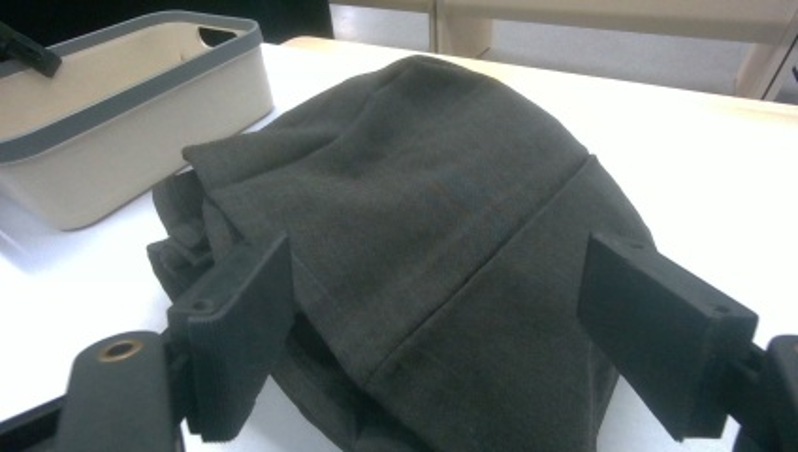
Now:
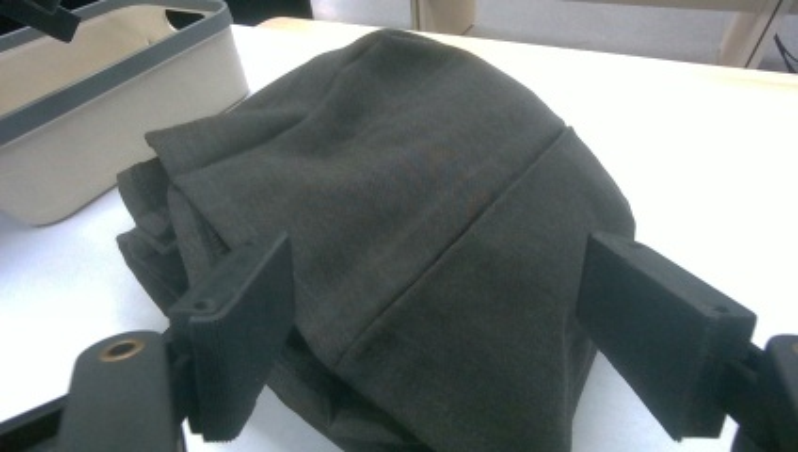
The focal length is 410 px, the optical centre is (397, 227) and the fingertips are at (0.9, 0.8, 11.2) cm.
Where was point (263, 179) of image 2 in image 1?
[296, 197]
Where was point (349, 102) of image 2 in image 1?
[379, 124]
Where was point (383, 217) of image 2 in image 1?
[412, 238]
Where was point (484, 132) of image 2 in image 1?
[512, 159]
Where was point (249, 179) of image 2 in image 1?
[282, 196]
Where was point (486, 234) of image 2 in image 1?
[514, 259]
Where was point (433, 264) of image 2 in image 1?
[462, 287]
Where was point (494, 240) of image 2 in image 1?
[521, 265]
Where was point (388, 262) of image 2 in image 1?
[418, 283]
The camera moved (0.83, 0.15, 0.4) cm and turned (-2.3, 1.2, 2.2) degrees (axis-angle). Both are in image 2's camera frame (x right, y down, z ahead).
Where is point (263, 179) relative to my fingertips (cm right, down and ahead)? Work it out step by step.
Same point in image 1: (296, 197)
Lens distortion: small
With the camera's turn undone = (296, 197) rotated by (2.3, -1.2, -2.2) degrees = (285, 184)
Disparity in x = 285 - 263 = 22 px
Pixels from centre = 285 - 397 = -112 px
Depth = (focal length * move right - pixels from centre * move ahead) / disparity = (410 * 0.83 - (-112) * 0.4) / 22 = (340.3 - (-44.8)) / 22 = 385.1 / 22 = 17.5 cm
Right of the camera = (x - centre x) * depth / focal length = (263 - 397) * 17.5 / 410 = -5.7 cm
Down from the camera = (y - centre y) * depth / focal length = (179 - 227) * 17.5 / 410 = -2.0 cm
From the fingertips = (right, down, depth) - fingertips = (-5.7, -2.0, 17.5) - (0.9, 0.8, 11.2) = (-6.6, -2.8, 6.3) cm
Between the fingers? no
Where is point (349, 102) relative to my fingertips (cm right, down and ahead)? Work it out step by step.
Same point in image 1: (379, 124)
Lens distortion: small
With the camera's turn undone = (379, 124) rotated by (2.3, -1.2, -2.2) degrees = (366, 107)
Disparity in x = 366 - 349 = 17 px
Pixels from centre = 366 - 397 = -31 px
Depth = (focal length * move right - pixels from centre * move ahead) / disparity = (410 * 0.83 - (-31) * 0.4) / 17 = (340.3 - (-12.4)) / 17 = 352.7 / 17 = 20.7 cm
Right of the camera = (x - centre x) * depth / focal length = (349 - 397) * 20.7 / 410 = -2.4 cm
Down from the camera = (y - centre y) * depth / focal length = (102 - 227) * 20.7 / 410 = -6.3 cm
From the fingertips = (right, down, depth) - fingertips = (-2.4, -6.3, 20.7) - (0.9, 0.8, 11.2) = (-3.3, -7.1, 9.5) cm
Between the fingers? no
